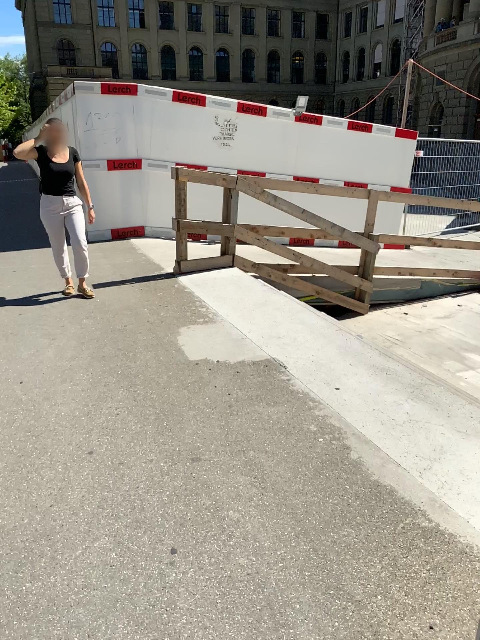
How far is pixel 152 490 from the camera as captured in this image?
219 centimetres

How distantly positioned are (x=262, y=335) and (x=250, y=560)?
212cm

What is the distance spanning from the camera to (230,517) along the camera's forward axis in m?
2.02

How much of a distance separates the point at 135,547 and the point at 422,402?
5.47 ft

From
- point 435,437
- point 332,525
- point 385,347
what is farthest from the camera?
point 385,347

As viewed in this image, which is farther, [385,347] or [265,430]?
[385,347]

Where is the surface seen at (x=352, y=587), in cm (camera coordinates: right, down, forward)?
(35, 86, 170)

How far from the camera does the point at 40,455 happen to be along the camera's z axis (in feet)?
8.04

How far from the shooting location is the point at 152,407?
113 inches

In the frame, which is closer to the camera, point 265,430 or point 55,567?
point 55,567

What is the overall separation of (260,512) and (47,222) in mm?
3692

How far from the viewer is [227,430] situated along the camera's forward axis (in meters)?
2.63

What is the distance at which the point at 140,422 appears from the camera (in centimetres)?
272

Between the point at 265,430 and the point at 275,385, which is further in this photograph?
the point at 275,385

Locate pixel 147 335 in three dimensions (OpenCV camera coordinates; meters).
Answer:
(-0.68, 0.12, 3.91)

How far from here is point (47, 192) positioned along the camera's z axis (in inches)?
186

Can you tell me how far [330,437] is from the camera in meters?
2.53

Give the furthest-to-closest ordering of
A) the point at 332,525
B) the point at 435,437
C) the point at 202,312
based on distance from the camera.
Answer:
the point at 202,312 → the point at 435,437 → the point at 332,525

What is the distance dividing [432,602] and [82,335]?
118 inches

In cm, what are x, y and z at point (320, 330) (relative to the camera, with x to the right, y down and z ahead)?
(57, 9, 388)

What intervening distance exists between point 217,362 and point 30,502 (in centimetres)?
151

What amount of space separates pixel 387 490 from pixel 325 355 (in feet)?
4.51

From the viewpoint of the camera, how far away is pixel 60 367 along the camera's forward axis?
133 inches
